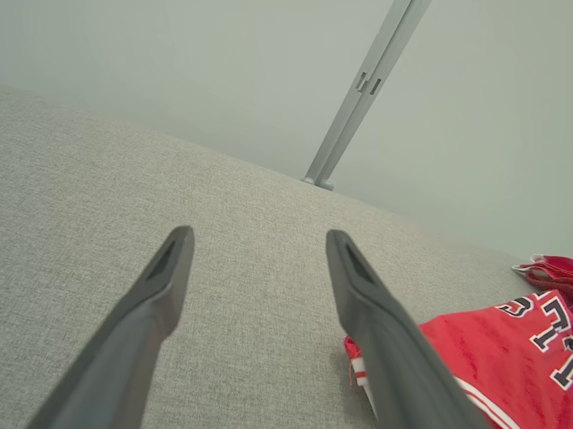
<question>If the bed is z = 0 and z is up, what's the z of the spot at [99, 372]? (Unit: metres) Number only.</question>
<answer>0.123</answer>
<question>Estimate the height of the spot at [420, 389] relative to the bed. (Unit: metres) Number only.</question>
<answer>0.139</answer>
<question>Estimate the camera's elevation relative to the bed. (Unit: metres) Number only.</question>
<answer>0.187</answer>
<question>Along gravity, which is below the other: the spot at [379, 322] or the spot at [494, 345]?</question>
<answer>spot at [494, 345]</answer>
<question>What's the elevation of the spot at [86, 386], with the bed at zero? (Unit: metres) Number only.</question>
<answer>0.123</answer>
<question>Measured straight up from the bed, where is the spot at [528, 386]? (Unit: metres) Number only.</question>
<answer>0.037</answer>
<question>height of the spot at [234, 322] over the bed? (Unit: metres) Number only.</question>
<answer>0.000</answer>
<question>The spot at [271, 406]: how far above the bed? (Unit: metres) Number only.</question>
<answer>0.000</answer>
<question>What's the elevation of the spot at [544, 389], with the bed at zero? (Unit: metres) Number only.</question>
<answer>0.038</answer>
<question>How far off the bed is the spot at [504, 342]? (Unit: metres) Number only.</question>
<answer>0.044</answer>
